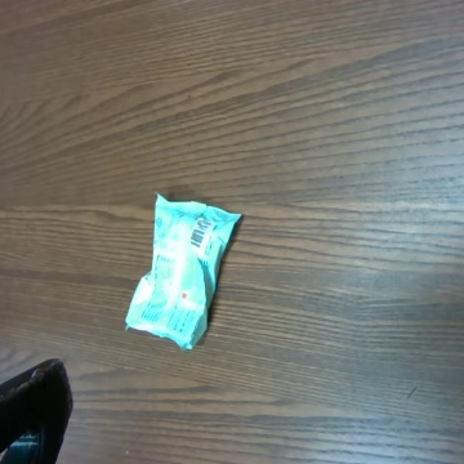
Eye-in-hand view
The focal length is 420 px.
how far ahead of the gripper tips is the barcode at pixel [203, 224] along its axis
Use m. 0.259m
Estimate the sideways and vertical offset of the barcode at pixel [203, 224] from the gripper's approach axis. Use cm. 5.9cm left and 7.5cm down
